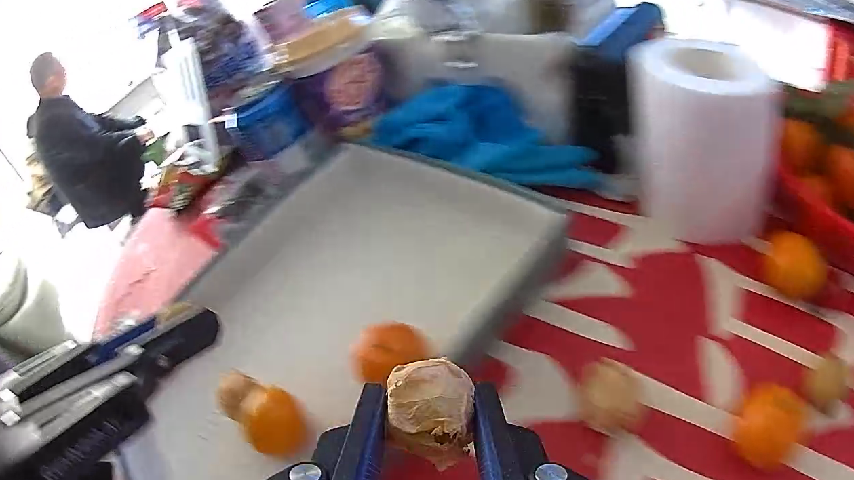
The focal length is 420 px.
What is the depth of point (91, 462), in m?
0.087
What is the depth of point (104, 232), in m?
1.521
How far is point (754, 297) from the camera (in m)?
0.173
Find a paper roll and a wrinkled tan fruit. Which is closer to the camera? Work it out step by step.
Paper roll: at (704, 142), depth ≈ 16.1 cm
Wrinkled tan fruit: at (429, 420), depth ≈ 10.4 cm
Compare the depths: 10.4 < 16.1
Closer: wrinkled tan fruit
